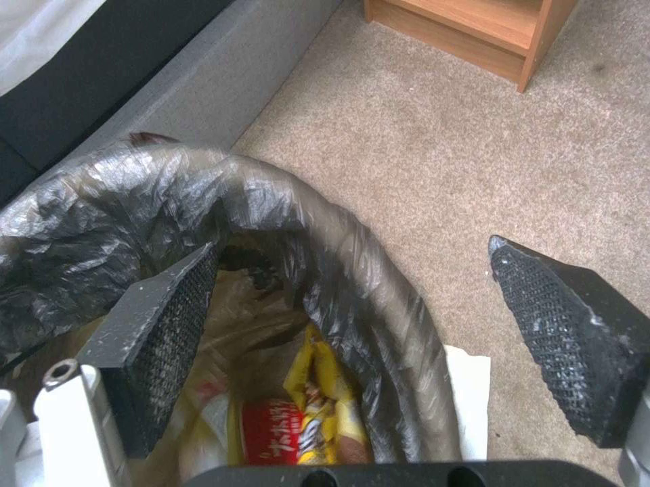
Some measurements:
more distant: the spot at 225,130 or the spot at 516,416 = spot at 225,130
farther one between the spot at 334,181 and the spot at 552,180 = spot at 334,181
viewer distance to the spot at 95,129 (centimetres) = 55.8
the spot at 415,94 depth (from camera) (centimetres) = 66.9
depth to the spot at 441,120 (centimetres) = 62.2
